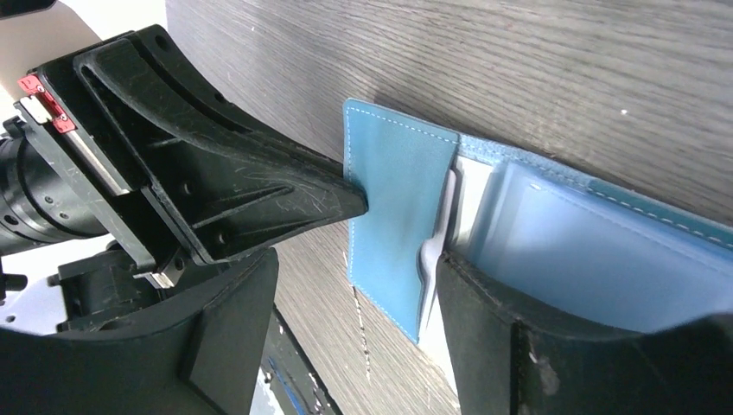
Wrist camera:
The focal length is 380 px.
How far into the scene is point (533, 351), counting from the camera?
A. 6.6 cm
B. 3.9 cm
A. 6.6 cm
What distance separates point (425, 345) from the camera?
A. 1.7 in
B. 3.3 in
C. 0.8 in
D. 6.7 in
D. 6.7 in
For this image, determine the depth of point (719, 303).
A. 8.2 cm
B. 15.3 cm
A. 8.2 cm
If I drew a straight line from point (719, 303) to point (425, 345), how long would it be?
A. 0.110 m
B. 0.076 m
A. 0.110 m
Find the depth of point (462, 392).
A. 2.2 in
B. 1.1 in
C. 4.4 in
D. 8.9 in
C. 4.4 in
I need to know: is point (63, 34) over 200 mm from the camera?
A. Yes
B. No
B. No
